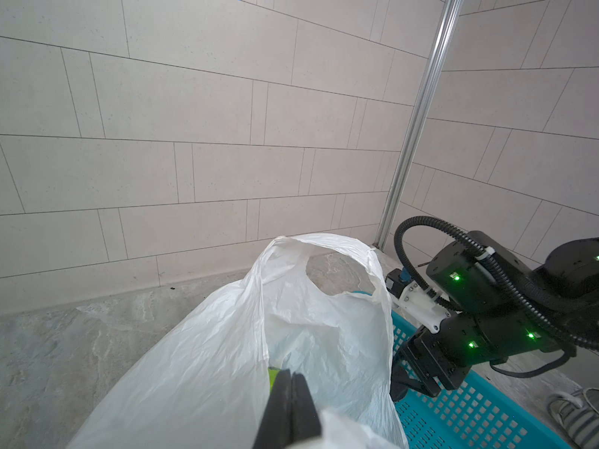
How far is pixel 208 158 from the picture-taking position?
0.58 m

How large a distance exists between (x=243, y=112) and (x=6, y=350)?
24.19 inches

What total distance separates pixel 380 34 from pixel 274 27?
304 mm

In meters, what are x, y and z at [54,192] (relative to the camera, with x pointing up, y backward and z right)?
(0.057, -0.460, -0.470)

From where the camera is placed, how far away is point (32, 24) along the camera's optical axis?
1.234 ft

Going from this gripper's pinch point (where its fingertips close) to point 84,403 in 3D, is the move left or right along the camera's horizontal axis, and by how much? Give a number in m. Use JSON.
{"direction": "left", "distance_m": 0.323}

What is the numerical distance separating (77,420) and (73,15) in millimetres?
578

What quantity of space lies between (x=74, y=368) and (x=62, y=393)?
0.04 m

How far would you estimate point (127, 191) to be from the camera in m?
0.52

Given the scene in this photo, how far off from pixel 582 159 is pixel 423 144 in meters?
0.37

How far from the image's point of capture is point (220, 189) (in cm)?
62.5

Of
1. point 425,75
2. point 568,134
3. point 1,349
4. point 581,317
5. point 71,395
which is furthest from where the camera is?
point 425,75

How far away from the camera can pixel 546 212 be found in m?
0.63

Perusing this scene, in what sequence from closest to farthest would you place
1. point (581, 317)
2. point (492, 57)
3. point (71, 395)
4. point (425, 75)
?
1. point (581, 317)
2. point (71, 395)
3. point (492, 57)
4. point (425, 75)

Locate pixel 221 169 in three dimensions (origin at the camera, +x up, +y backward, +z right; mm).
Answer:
(123, -607, -191)

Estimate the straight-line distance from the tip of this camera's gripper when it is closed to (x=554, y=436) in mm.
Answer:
443

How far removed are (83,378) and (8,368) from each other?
0.12 meters

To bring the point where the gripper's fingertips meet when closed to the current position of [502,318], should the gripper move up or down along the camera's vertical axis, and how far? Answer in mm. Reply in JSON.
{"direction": "down", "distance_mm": 29}

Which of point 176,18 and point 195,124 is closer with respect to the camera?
point 176,18

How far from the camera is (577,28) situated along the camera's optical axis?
1.856ft

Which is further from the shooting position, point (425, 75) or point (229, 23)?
point (425, 75)

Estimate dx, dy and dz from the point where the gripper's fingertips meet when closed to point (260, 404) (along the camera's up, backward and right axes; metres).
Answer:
(-0.045, -0.052, -0.018)

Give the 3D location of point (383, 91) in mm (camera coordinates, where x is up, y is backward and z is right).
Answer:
(361, -765, 243)

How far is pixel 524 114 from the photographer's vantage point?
0.65 meters

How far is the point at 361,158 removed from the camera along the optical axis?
82.4 centimetres

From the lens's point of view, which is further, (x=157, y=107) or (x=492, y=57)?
(x=492, y=57)

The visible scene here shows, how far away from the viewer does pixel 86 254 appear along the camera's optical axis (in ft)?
1.72
